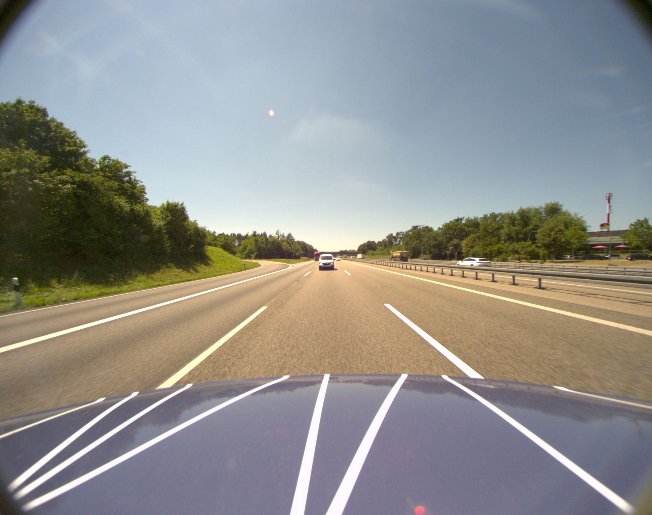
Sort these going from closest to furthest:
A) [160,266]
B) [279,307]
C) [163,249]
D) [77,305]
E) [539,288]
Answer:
1. [279,307]
2. [77,305]
3. [539,288]
4. [160,266]
5. [163,249]

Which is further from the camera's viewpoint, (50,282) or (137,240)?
(137,240)

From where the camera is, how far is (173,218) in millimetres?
24069

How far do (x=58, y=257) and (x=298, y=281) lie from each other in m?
14.1

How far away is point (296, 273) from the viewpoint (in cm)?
2253

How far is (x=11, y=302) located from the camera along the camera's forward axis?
892 cm

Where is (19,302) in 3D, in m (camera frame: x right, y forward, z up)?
(-12.10, 8.99, -1.66)

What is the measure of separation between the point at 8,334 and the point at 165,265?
1723 cm

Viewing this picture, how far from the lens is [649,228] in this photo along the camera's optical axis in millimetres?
50052

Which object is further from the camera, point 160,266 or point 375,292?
point 160,266

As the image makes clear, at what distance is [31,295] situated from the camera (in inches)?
390

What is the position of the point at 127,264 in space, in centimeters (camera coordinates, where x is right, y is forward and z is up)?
(-1518, 1744, -33)

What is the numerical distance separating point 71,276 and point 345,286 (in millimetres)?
15323

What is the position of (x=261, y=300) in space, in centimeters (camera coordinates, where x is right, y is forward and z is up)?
(-261, 906, -160)

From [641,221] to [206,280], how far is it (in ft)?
288

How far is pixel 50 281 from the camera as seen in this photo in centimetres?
1151

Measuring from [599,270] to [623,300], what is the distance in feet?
72.8

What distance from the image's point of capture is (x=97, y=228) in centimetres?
1573

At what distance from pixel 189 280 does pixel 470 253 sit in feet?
256

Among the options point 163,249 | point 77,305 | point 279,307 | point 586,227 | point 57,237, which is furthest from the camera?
point 586,227

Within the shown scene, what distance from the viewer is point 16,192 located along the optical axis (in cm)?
1186

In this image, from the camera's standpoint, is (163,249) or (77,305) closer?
(77,305)

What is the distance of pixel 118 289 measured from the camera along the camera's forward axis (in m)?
13.5
